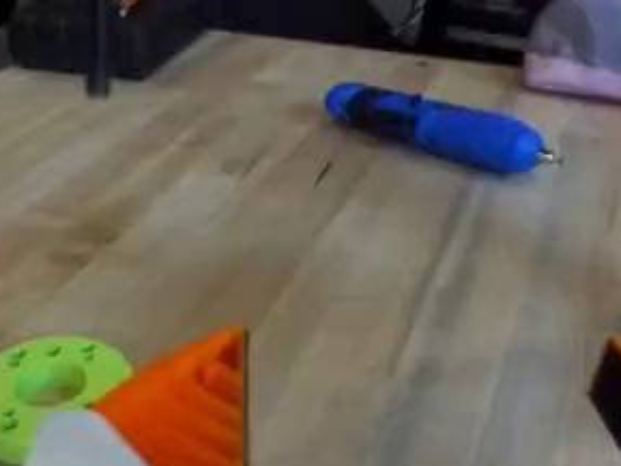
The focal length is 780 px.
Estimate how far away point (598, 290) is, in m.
0.519
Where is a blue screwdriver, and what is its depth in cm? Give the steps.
Location: (484, 138)
Opposite edges: (324, 104), (559, 157)
Span in the image = sqrt((559 - 324)^2 + (157 - 104)^2) = 241 px
Real span ≈ 21.5 cm
Depth = focal length * real span / span in the image = 780 * 21.5 / 241 = 69.6 cm
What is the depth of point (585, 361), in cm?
45.9
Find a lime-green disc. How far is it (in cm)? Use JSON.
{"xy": [54, 372], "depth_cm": 43.0}
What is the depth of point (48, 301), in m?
0.509
